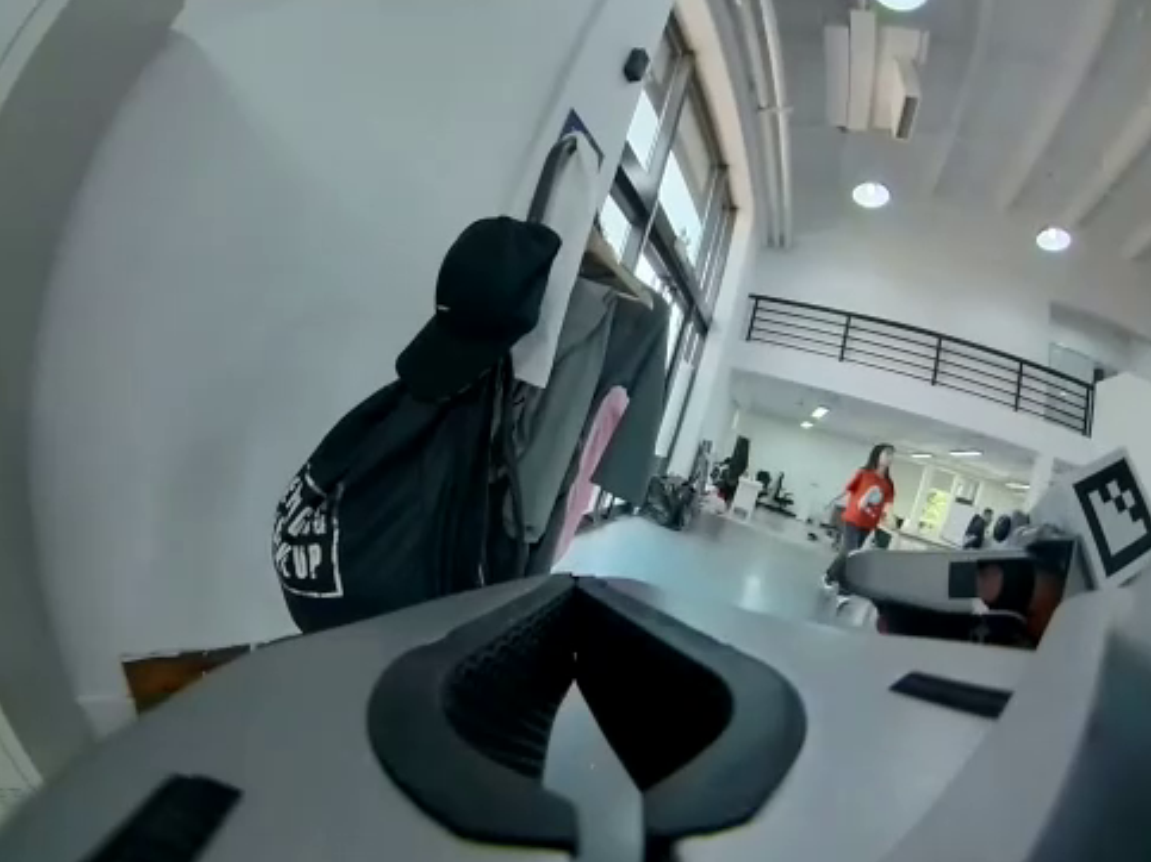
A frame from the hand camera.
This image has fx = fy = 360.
> The cap at (x=492, y=277) width? Use cm. Round it. Number only.
12
> At what distance from the camera does the cap at (x=492, y=277) appear? Use cm. Round it. Number only.
38
> Measure longest side of the cap at (x=492, y=277). Use cm. Round it. Number only.
24
